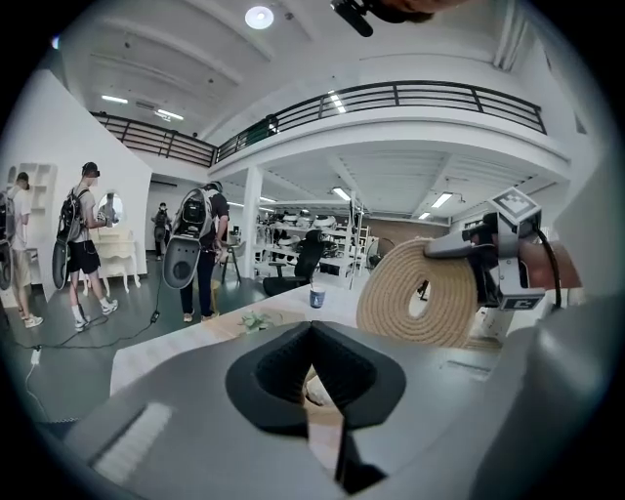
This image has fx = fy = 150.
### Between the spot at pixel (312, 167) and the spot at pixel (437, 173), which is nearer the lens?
The spot at pixel (437, 173)

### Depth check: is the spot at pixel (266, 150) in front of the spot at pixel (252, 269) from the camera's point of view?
Yep

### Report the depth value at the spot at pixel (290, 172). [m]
Approx. 3.58 m

